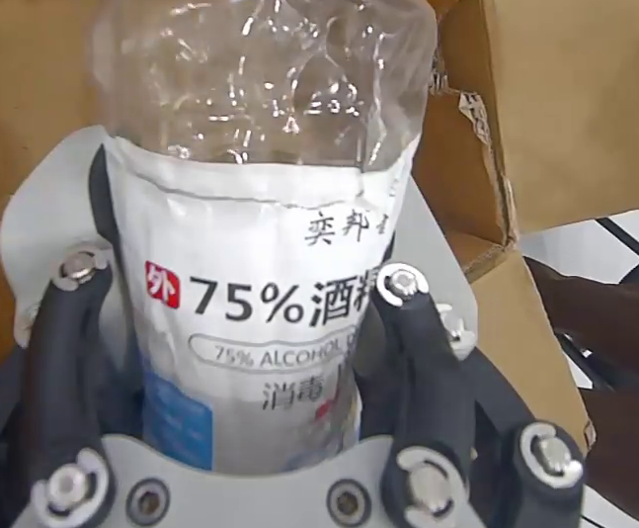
Operator: Length of the straight line joining the spot at pixel 172,323 and the spot at pixel 276,60? Use inches. Leave out the unit.
Robot: 2.0
Operator: Farther one, the spot at pixel 620,394 or the spot at pixel 27,449?
Robot: spot at pixel 620,394
Operator: the camera and the spot at pixel 172,323 more than 1 inch apart?
Robot: yes
Operator: The spot at pixel 315,173 — depth? Use inches. Leave out the unit.
Robot: 2.9
Operator: How far is the spot at pixel 126,77 from me, looking through this camera? Use inches. Leave out the unit.
Robot: 2.6
Operator: Checking: how far is the spot at pixel 111,71 from my camera right now? Use inches. Leave out the unit.
Robot: 2.7
